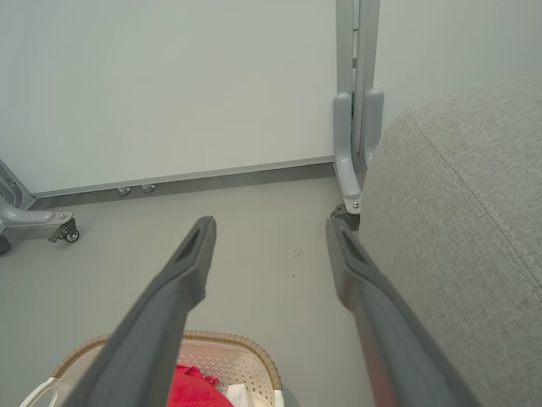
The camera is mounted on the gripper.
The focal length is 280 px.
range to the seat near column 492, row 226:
7.5 inches
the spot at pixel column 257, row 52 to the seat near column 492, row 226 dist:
20.7 inches
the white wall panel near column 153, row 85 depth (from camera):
23.9 inches
